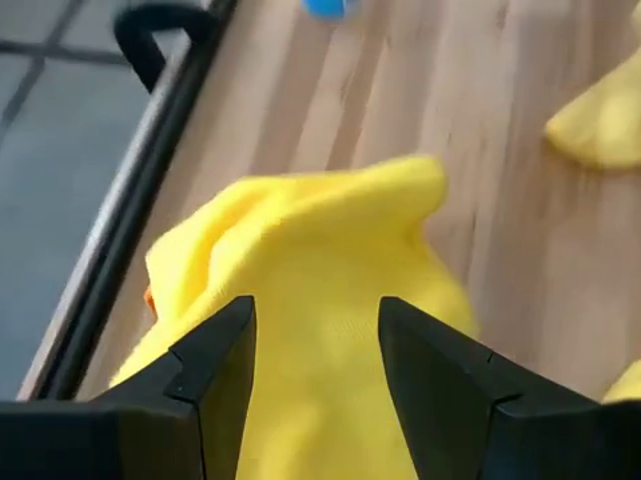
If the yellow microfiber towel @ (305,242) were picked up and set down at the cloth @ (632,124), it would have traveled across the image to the right.
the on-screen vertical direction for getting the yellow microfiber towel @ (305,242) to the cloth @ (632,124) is up
